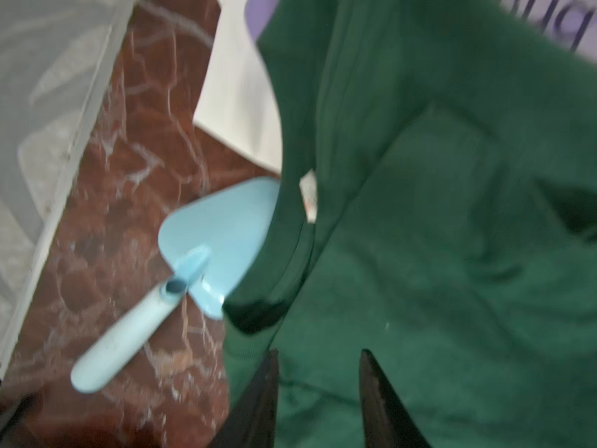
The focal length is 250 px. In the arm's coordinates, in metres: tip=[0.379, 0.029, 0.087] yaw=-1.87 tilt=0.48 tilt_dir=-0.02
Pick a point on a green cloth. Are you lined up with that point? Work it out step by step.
Green cloth: pixel (442, 117)
Going straight down, the gripper lands at: (330, 305)
Gap right in the picture ≈ 0.050 m
Gap up in the picture ≈ 0.090 m
Picture right, in the arm's axes = (cos(yaw), sin(yaw)) = (cos(-1.87), sin(-1.87)) = (-0.295, -0.956)
Picture up, in the arm's axes = (-sin(yaw), cos(yaw)) = (0.956, -0.295)
Move = gap right × picture right + gap up × picture up = 0.050 × (-0.295, -0.956) + 0.090 × (0.956, -0.295) = (0.071, -0.074) m
Goal = tip + move = (0.379, 0.029) + (0.071, -0.074) = (0.450, -0.045) m
Distance to move = √(0.071² + (-0.074)²) = 0.103 m
Lined up (within 0.02 m)? 0.103 ≥ 0.02, so no
